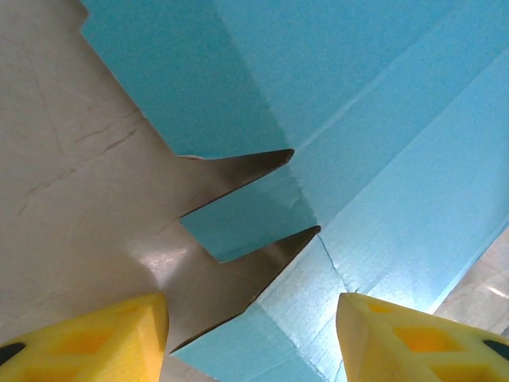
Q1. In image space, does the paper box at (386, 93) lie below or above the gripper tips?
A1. above

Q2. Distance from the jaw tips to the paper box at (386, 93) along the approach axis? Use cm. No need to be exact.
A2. about 4 cm

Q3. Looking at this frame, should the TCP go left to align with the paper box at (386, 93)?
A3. no

